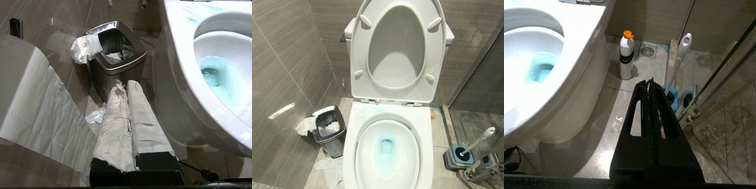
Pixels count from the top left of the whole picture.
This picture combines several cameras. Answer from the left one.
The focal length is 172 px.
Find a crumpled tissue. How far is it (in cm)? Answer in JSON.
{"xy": [84, 48], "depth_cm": 59.8}
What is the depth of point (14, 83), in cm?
17.3
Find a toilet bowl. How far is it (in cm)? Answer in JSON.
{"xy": [177, 65], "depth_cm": 43.3}
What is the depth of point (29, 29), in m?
0.326
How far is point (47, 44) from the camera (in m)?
0.402
